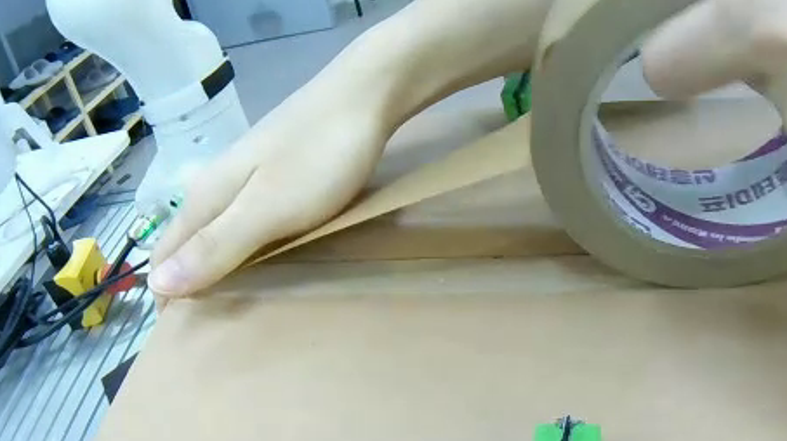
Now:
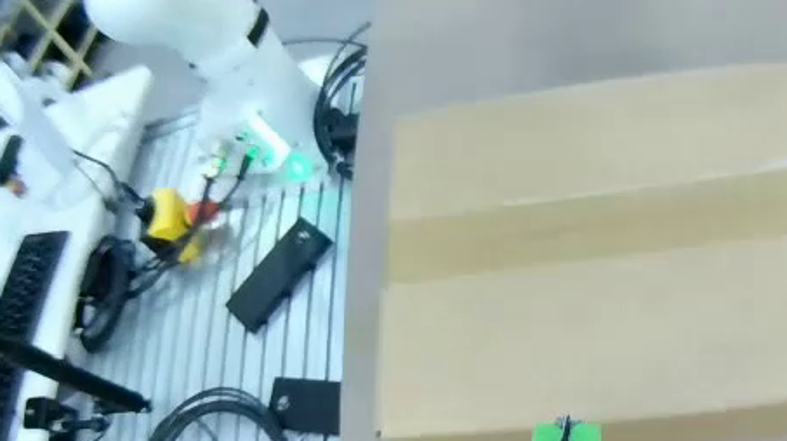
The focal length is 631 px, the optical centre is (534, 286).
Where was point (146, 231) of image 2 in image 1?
[52, 277]
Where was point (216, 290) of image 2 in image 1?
[103, 364]
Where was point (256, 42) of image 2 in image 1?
[211, 92]
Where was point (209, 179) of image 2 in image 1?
[131, 241]
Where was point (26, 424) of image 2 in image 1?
out of view
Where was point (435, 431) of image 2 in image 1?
out of view
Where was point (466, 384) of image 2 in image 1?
out of view
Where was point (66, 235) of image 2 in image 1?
out of view
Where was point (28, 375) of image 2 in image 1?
out of view
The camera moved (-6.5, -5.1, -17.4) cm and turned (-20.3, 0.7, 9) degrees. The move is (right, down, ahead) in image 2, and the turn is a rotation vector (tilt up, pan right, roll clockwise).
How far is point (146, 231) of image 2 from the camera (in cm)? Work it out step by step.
Same point in image 1: (52, 277)
Lens distortion: too large to triangulate
Estimated depth ≈ 72.4 cm
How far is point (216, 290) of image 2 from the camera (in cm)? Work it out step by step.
Same point in image 1: (103, 364)
Lens distortion: too large to triangulate
Estimated depth ≈ 75.4 cm
